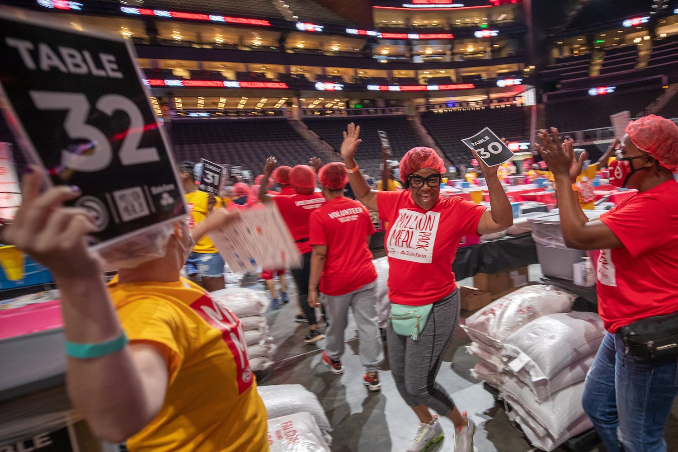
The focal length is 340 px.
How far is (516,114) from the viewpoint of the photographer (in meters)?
29.3

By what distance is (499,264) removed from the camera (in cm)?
387

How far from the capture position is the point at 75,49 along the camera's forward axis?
63 centimetres

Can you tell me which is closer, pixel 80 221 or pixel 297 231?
pixel 80 221

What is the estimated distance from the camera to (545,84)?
3058 cm

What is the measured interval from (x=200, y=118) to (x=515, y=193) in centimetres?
2126

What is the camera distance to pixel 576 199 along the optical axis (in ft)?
4.58

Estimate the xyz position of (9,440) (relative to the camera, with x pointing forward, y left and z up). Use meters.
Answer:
(0.79, 0.77, -0.50)

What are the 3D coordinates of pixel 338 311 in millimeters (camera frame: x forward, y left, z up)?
(2768, 6, -695)

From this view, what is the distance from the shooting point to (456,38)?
3238 centimetres

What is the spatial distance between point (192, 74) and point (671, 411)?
83.2ft

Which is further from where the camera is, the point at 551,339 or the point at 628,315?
the point at 551,339

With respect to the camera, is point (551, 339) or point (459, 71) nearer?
point (551, 339)

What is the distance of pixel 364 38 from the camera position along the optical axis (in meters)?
30.1

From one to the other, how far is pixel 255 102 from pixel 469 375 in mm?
29160

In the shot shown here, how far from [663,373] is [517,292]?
137 centimetres

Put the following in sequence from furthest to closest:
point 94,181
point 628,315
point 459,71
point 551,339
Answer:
point 459,71 → point 551,339 → point 628,315 → point 94,181

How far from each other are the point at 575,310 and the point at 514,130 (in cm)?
2904

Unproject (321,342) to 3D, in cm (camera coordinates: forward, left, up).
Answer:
(359, 19, -124)

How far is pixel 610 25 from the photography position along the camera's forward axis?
2975 cm

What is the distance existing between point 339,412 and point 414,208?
5.45 ft

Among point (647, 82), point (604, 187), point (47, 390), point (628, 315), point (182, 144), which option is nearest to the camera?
point (47, 390)

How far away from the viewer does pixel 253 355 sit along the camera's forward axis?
115 inches
